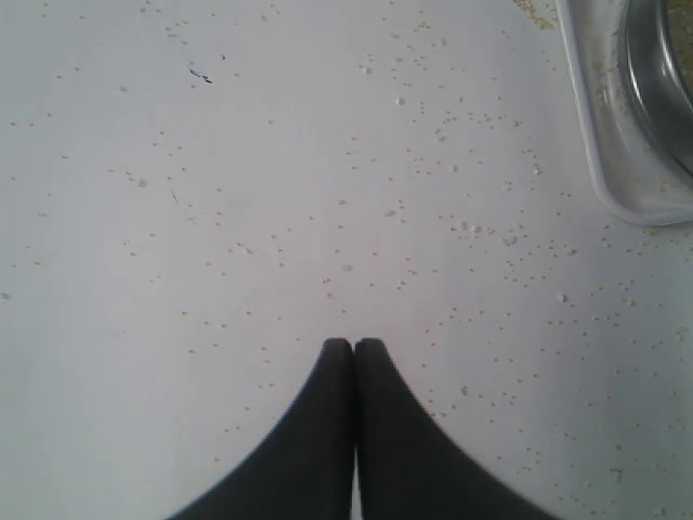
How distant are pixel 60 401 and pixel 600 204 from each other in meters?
0.321

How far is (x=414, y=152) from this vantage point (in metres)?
0.310

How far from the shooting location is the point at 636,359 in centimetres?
31.0

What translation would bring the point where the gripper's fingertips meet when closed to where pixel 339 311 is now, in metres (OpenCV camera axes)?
(-0.005, 0.011, 0.180)

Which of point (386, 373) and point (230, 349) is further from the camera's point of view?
point (230, 349)

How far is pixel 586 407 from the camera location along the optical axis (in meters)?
0.306

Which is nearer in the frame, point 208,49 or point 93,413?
point 93,413

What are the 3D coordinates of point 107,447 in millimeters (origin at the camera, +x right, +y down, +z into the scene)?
(-125, 112, 285)

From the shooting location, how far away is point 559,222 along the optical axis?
0.313m

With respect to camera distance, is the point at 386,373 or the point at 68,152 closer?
the point at 386,373

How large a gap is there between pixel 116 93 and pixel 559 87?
256 millimetres

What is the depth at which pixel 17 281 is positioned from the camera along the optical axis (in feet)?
0.945

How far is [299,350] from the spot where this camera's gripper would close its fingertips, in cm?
18.2

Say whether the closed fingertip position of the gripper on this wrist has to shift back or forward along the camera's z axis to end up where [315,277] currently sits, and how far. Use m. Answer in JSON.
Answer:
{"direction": "forward", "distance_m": 0.181}

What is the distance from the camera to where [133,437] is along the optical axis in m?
0.286

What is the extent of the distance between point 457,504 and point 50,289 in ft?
0.935

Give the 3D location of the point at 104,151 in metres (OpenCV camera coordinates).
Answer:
(-0.133, -0.047, 0.297)

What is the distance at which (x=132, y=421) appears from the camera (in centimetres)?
28.7

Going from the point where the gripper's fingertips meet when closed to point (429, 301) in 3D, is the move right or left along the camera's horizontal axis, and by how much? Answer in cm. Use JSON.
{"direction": "right", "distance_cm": 4.6}

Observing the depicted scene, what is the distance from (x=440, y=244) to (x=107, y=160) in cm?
19.2

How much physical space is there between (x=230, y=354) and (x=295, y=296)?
0.155 ft

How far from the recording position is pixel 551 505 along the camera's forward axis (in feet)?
0.987

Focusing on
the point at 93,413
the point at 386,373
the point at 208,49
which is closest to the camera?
the point at 386,373

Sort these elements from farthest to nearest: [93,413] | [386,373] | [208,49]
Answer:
[208,49], [93,413], [386,373]

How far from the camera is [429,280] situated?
1.001 ft

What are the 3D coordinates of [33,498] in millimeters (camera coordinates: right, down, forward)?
(-163, 137, 280)

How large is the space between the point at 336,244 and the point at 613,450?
0.642 ft
